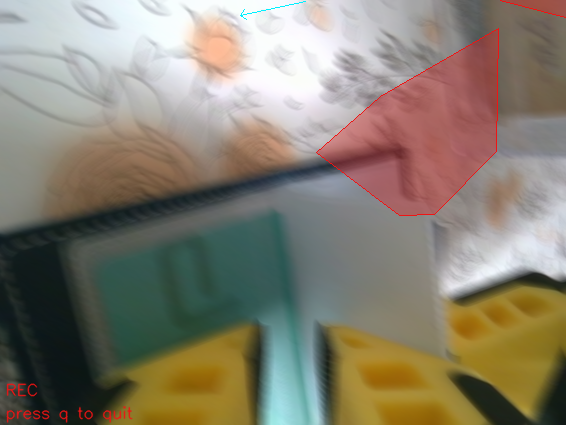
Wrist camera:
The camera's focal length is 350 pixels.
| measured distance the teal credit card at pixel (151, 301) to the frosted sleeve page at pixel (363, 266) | 2.1 in |
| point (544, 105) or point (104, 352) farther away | Point (544, 105) |
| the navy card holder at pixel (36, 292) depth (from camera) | 2.9 in |
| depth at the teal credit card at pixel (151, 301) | 3.3 in |
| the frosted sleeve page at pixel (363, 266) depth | 3.4 in |
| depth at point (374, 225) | 3.2 in |
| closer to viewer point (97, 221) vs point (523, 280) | Point (97, 221) |
